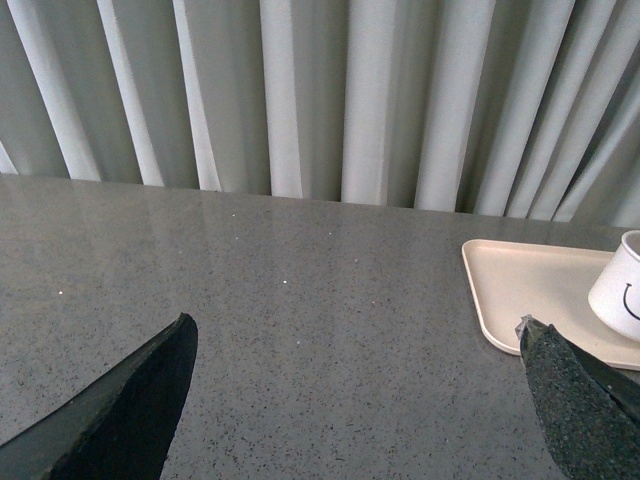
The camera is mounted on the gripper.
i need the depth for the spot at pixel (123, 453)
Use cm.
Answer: 7.0 centimeters
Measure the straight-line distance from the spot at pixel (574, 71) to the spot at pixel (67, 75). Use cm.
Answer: 77.4 centimeters
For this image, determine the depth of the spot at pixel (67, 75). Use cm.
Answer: 66.2 centimeters
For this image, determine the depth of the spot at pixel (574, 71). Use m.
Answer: 0.520 meters
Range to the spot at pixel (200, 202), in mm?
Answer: 704 millimeters
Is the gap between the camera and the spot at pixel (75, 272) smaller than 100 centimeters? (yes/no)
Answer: yes
